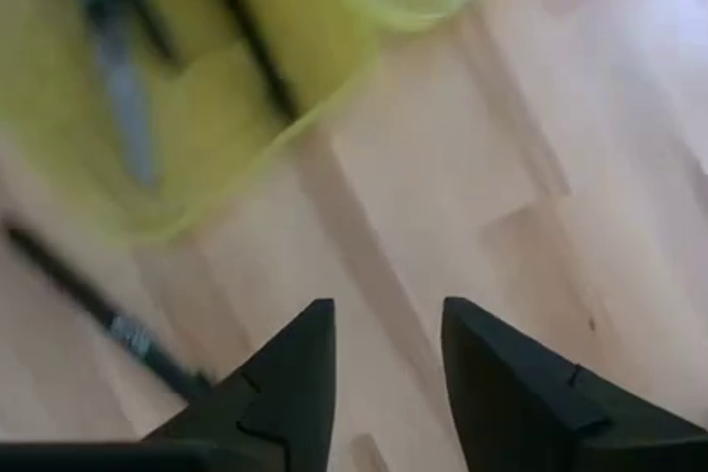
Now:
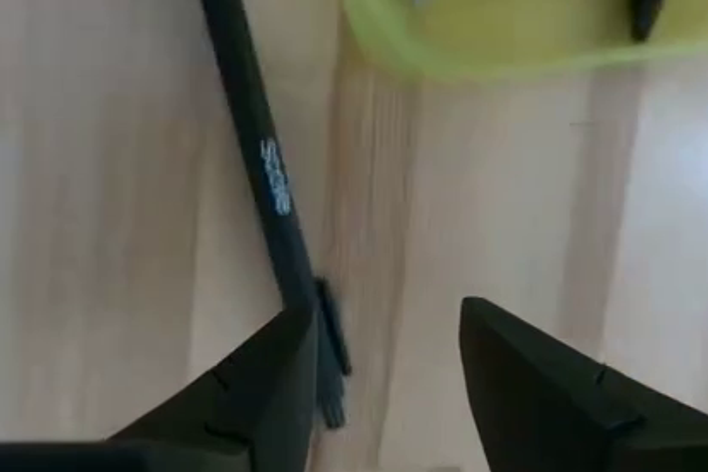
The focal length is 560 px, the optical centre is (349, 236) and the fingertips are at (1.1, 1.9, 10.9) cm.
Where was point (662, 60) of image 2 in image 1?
[323, 118]
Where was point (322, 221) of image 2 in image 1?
[180, 345]
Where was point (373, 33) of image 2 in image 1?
[143, 223]
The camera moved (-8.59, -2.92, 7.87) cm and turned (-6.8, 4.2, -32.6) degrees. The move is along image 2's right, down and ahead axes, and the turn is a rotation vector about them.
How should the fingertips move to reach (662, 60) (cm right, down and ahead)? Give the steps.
Same point in image 1: (323, 118)
Lens distortion: small
Corrected for the turn = (323, 118) rotated by (6.8, -4.2, 32.6) degrees = (371, 43)
Disparity in x = 371 - 662 = -291 px
Pixels from centre = 371 - 349 = 22 px
Depth = (focal length * move right - pixels from centre * move ahead) / disparity = (560 * (-8.59) - 22 * 7.87) / (-291) = (-4810.4 - 173.14) / (-291) = -4983.54 / (-291) = 17.1 cm
Right of the camera = (x - centre x) * depth / focal length = (662 - 349) * 17.1 / 560 = 9.6 cm
Down from the camera = (y - centre y) * depth / focal length = (60 - 236) * 17.1 / 560 = -5.4 cm
From the fingertips = (right, down, depth) - fingertips = (9.6, -5.4, 17.1) - (1.1, 1.9, 10.9) = (8.5, -7.3, 6.2) cm
Between the fingers? no
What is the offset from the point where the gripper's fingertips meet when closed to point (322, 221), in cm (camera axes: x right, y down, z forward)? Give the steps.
Same point in image 1: (180, 345)
Lens distortion: small
Corrected for the turn = (180, 345) rotated by (6.8, -4.2, 32.6) degrees = (123, 161)
Disparity in x = 123 - 322 = -199 px
Pixels from centre = 123 - 349 = -226 px
Depth = (focal length * move right - pixels from centre * move ahead) / disparity = (560 * (-8.59) - (-226) * 7.87) / (-199) = (-4810.4 - (-1778.62)) / (-199) = -3031.78 / (-199) = 15.2 cm
Right of the camera = (x - centre x) * depth / focal length = (322 - 349) * 15.2 / 560 = -0.7 cm
Down from the camera = (y - centre y) * depth / focal length = (221 - 236) * 15.2 / 560 = -0.4 cm
From the fingertips = (right, down, depth) - fingertips = (-0.7, -0.4, 15.2) - (1.1, 1.9, 10.9) = (-1.8, -2.3, 4.3) cm
Between the fingers? no
